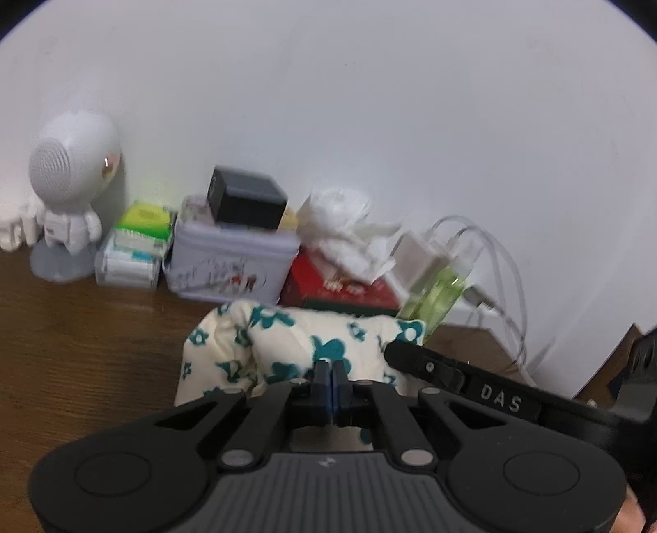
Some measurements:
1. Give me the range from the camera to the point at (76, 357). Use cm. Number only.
14.9
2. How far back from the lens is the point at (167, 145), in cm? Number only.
22.6
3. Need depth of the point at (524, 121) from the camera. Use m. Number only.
0.312
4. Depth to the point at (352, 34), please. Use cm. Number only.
20.8
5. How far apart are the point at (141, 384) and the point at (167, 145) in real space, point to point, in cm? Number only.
20.3
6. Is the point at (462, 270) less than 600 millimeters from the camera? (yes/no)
Yes
